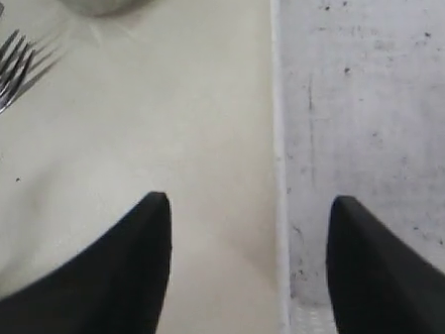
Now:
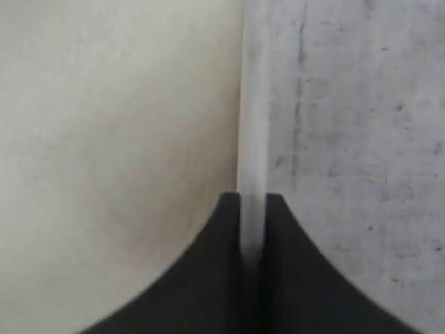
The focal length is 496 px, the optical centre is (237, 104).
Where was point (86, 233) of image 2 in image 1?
[198, 217]
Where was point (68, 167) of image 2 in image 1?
[188, 174]
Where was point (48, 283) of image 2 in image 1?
[175, 251]
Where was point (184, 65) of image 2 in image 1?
[256, 109]
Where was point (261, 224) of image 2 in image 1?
on the gripper
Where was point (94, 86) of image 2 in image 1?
[203, 124]
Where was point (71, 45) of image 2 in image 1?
[190, 101]
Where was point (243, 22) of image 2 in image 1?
[290, 82]
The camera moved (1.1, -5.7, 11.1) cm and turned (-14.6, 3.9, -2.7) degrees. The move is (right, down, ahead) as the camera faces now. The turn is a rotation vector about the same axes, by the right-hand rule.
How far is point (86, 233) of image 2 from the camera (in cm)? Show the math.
Match in image 1: (198, 217)
Lens distortion: small
With the camera's turn undone = (198, 217) rotated by (14.6, -3.9, 2.7) degrees = (163, 86)
Disparity in y = 86 - 233 = -147 px
Pixels from centre = 86 - 104 = -18 px
Depth = (focal length · move down - pixels from centre · move ahead) / disparity = (496 · (-5.7) - (-18) · 11.1) / (-147) = (-2827.2 - (-199.8)) / (-147) = -2627.4 / (-147) = 17.9 cm
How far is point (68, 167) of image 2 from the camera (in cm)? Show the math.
Match in image 1: (188, 174)
Lens distortion: small
With the camera's turn undone = (188, 174) rotated by (14.6, -3.9, 2.7) degrees = (153, 44)
Disparity in y = 44 - 167 = -123 px
Pixels from centre = 44 - 104 = -60 px
Depth = (focal length · move down - pixels from centre · move ahead) / disparity = (496 · (-5.7) - (-60) · 11.1) / (-123) = (-2827.2 - (-666)) / (-123) = -2161.2 / (-123) = 17.6 cm
